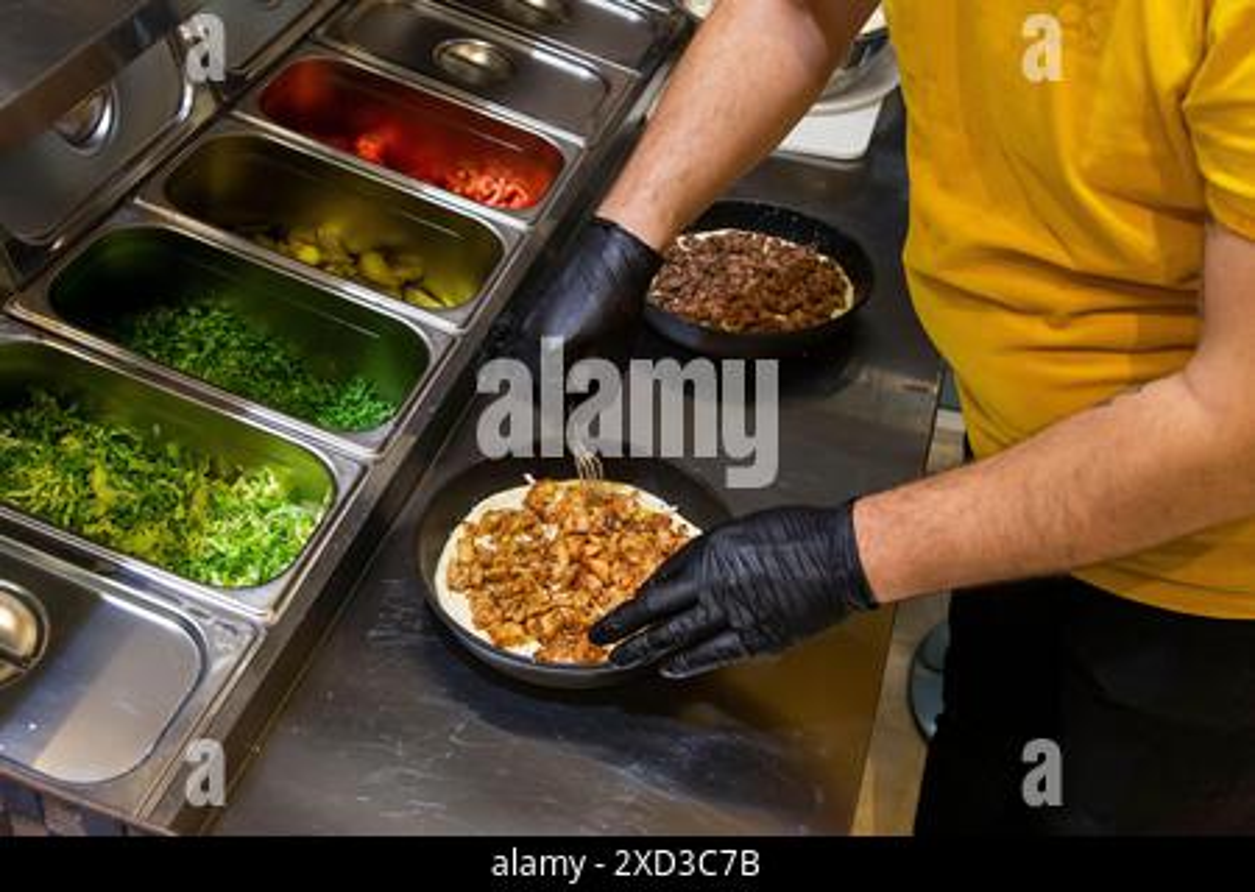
The black plate at (514, 478) is approximately 0.2 m in width.
